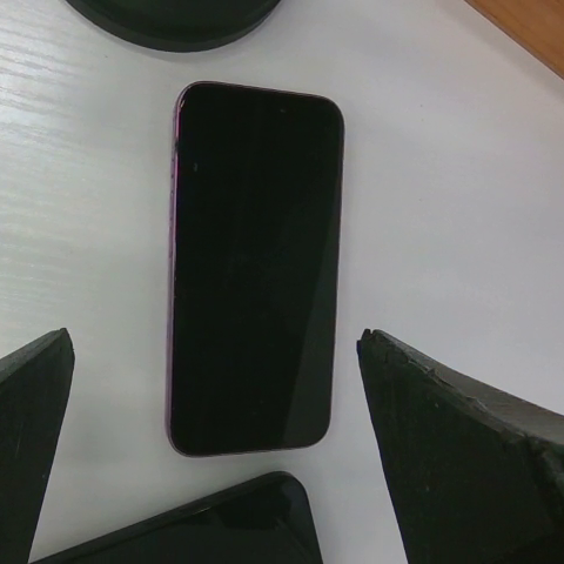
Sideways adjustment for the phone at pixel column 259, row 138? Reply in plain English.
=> The lateral shift required before the jaws line up with the phone at pixel column 259, row 138 is 0.017 m to the right.
